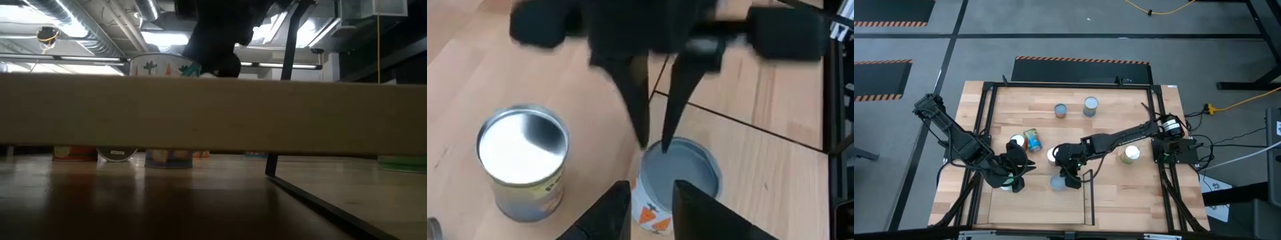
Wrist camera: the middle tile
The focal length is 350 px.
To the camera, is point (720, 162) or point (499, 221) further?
point (720, 162)

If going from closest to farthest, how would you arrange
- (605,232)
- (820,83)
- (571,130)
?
1. (605,232)
2. (571,130)
3. (820,83)

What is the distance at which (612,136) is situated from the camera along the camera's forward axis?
15.24 inches

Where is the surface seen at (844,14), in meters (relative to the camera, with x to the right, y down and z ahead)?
(0.320, -0.165, 0.571)

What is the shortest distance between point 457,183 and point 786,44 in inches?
11.86

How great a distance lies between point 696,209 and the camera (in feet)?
0.273

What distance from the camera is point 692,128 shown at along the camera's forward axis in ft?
1.184

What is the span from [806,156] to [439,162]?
37.4cm

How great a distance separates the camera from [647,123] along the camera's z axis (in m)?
0.256

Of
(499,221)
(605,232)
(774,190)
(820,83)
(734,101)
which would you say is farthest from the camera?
(820,83)

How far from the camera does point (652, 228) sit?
0.285 meters

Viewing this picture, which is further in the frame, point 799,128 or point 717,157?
point 799,128

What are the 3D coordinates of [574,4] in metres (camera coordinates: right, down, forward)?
(-0.043, -0.074, 0.224)

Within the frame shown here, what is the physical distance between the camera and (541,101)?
389mm

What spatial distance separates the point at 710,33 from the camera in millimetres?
217

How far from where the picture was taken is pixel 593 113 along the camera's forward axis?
0.397 m

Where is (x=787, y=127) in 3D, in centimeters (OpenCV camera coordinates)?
(18.6, 1.0, 45.3)

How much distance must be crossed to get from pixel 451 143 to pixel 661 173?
8.73 inches

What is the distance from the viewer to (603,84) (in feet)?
1.385

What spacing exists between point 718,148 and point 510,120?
0.667 feet

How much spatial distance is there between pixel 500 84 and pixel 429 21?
131 millimetres

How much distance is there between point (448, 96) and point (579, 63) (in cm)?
15.5

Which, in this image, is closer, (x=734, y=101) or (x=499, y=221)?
(x=499, y=221)
